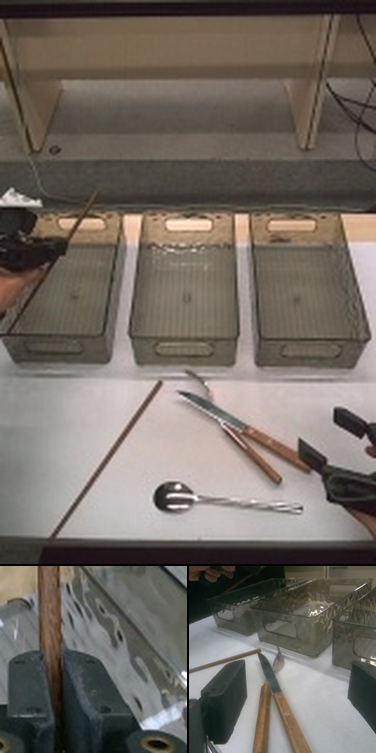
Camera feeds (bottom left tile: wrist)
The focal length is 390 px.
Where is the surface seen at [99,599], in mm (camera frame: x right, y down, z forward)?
(2, -31, 204)

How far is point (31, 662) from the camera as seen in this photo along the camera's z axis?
0.332ft

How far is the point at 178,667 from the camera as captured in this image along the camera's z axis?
0.23 m

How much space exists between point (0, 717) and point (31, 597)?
7.97 inches

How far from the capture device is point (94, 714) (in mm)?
78

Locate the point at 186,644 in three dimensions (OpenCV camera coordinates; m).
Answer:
(0.047, -0.008, 0.219)

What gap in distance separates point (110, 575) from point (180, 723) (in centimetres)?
10.7

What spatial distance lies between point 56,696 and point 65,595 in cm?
14.3

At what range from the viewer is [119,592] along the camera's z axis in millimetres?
250

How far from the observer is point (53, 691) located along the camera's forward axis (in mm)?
99

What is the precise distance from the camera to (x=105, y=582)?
25.9 centimetres

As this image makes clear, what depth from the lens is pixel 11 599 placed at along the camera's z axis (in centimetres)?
27.8

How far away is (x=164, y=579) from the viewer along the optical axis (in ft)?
0.69

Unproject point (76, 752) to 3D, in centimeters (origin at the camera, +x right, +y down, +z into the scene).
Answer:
(-0.4, 2.0, 8.5)

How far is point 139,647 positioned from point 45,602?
0.293ft

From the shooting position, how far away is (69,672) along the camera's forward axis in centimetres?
9.5
